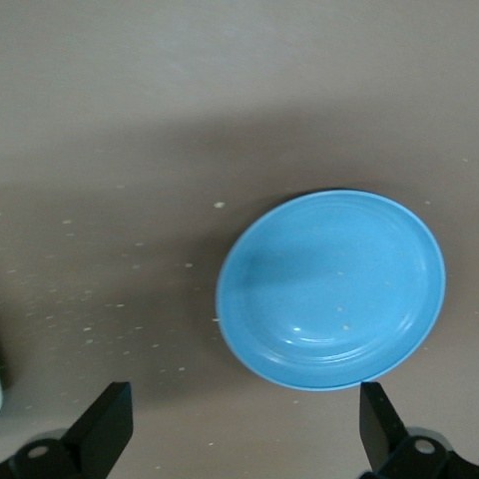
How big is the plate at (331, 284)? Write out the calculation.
Actual span ≈ 20.0 cm
Edges: (216, 309), (444, 271)
Span in the image = √((444 - 216)² + (309 - 271)²) = 231 px
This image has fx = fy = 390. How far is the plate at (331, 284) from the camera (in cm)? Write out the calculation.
Distance from the camera = focal length · actual span / span in the image = 390 · 20.0 / 231 = 33.8 cm
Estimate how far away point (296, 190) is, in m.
0.32
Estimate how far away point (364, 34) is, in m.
0.28
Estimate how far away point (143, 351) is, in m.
0.37
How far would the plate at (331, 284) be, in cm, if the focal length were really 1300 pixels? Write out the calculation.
Distance from the camera = focal length · actual span / span in the image = 1300 · 20.0 / 231 = 112.6 cm
